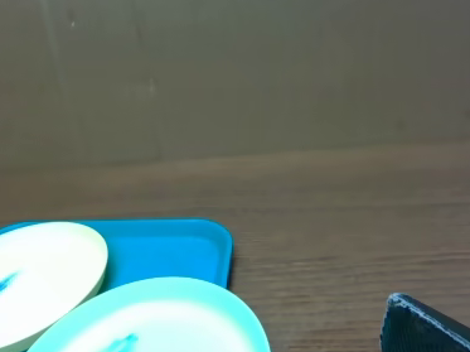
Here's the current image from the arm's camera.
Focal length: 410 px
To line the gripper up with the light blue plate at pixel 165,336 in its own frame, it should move 1.6cm left and 17.8cm down.
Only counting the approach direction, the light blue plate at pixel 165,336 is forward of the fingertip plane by 15.8cm.
